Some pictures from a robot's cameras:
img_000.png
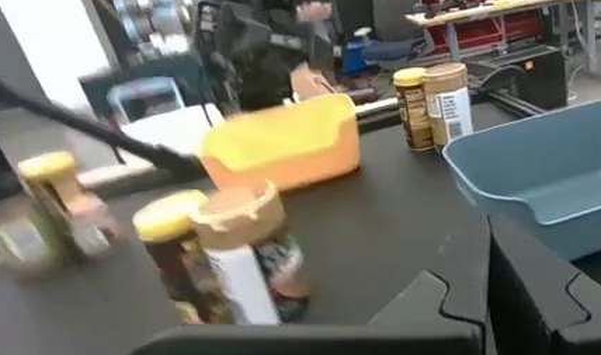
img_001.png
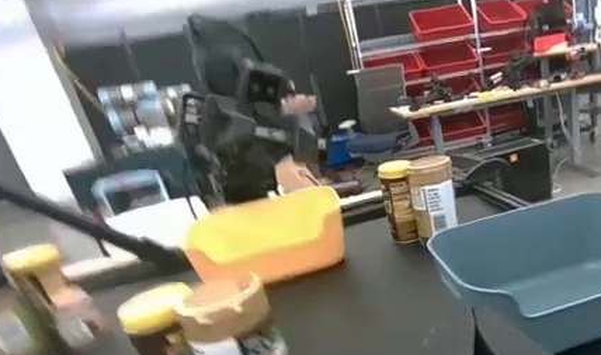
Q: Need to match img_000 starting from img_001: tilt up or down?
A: down
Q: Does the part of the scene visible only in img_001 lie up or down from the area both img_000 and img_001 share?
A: up
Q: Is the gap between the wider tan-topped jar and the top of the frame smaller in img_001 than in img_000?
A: no
